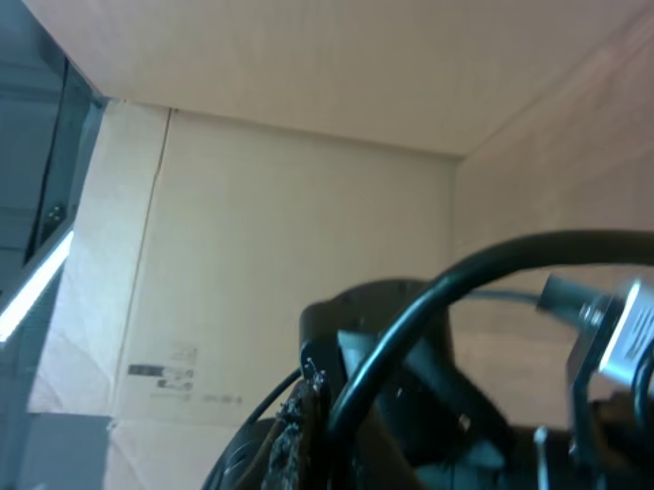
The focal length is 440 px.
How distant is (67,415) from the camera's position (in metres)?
0.871

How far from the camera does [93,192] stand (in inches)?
37.73

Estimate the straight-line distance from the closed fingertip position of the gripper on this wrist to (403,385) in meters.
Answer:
0.088

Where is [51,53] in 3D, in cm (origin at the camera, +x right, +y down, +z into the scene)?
(-198.8, -138.3, 322.4)

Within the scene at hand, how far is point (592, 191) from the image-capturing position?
53.8 cm

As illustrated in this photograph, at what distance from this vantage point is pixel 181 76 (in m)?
0.747

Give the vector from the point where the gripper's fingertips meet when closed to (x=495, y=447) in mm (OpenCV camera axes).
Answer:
(70, 53, 93)

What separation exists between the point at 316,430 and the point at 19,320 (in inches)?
132.21

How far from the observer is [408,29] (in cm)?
55.8

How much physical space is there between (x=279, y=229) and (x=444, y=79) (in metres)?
0.473

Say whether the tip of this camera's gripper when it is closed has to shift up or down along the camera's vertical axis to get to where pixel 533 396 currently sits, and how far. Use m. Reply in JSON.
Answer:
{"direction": "down", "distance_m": 0.183}

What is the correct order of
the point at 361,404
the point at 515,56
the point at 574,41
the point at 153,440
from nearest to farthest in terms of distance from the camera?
1. the point at 361,404
2. the point at 574,41
3. the point at 515,56
4. the point at 153,440

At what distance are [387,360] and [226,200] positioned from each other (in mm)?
936

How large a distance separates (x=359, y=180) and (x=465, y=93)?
1.182 feet

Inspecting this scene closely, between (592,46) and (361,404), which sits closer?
(361,404)

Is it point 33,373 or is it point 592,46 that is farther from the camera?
point 33,373

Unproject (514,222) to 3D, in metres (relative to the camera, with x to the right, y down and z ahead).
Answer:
(0.313, -0.038, 0.724)

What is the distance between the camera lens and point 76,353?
88.9 cm

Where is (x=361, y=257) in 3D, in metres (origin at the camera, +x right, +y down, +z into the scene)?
(0.078, 0.028, 0.978)

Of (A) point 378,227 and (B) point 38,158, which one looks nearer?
(A) point 378,227

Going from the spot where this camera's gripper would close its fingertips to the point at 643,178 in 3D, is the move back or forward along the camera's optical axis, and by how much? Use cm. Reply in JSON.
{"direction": "forward", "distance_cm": 36.2}

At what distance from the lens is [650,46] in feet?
1.517

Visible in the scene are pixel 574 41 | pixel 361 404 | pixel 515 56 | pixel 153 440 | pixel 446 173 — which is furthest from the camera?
pixel 446 173

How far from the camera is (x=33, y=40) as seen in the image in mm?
3082

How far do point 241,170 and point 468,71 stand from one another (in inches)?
21.26

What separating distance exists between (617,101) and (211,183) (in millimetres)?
764

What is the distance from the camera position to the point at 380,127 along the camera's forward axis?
856 millimetres
